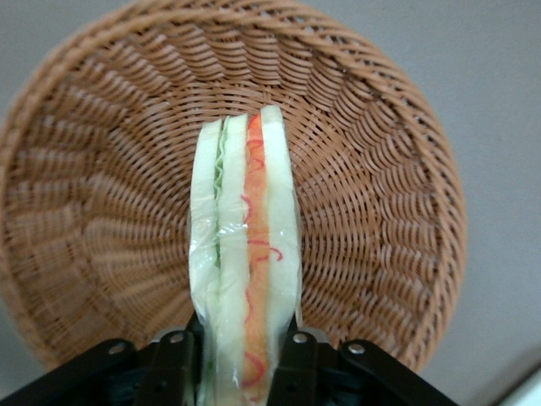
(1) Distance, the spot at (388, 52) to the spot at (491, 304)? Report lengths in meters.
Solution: Approximately 0.208 meters.
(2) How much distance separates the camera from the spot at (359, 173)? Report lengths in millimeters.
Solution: Approximately 227 millimeters.
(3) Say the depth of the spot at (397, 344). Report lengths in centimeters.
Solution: Approximately 21.1 centimeters.
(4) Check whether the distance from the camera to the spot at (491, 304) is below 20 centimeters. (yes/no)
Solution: No.
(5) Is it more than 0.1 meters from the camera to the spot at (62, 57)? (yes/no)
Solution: Yes.
